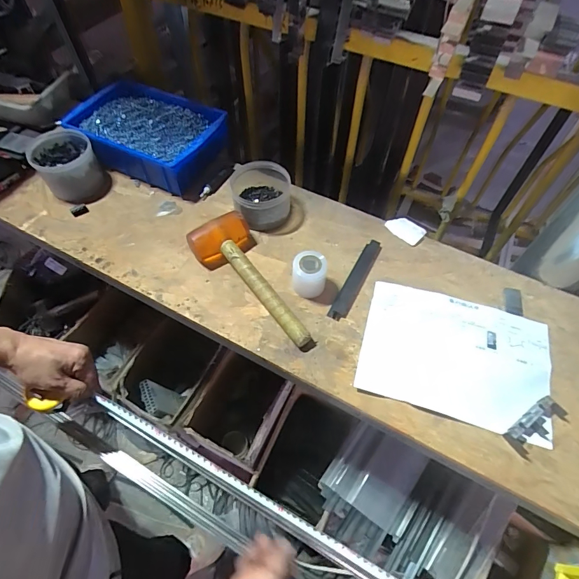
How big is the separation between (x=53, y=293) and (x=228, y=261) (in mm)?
974

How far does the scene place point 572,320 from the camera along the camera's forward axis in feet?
2.141

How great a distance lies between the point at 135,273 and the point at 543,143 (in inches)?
59.74

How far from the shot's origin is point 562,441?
548 millimetres

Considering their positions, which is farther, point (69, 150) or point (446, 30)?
point (69, 150)

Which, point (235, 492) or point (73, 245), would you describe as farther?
point (73, 245)

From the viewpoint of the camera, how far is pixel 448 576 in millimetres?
798

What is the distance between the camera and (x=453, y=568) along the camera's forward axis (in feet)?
2.634

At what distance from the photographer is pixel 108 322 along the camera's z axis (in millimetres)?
1302

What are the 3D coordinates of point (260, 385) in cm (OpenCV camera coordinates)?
(-9.6, 32.1, 125.2)

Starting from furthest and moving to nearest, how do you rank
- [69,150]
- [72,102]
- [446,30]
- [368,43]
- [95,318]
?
[95,318] → [72,102] → [69,150] → [368,43] → [446,30]

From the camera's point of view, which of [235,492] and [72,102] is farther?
[72,102]

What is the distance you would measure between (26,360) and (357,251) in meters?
0.556

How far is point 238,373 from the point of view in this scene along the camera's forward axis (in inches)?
49.55

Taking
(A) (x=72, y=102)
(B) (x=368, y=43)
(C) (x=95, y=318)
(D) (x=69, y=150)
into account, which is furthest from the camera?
(C) (x=95, y=318)

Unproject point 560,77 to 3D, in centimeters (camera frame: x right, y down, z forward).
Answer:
(42.7, -33.4, 59.6)

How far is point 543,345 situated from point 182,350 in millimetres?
1073

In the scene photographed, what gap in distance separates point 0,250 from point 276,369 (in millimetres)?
2121

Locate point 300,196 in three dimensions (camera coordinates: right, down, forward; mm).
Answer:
(24, -197, 798)

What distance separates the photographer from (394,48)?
68.1 centimetres

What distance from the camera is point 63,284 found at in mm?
1339

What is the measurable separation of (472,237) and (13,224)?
1827 millimetres

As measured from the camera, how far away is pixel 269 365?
614mm
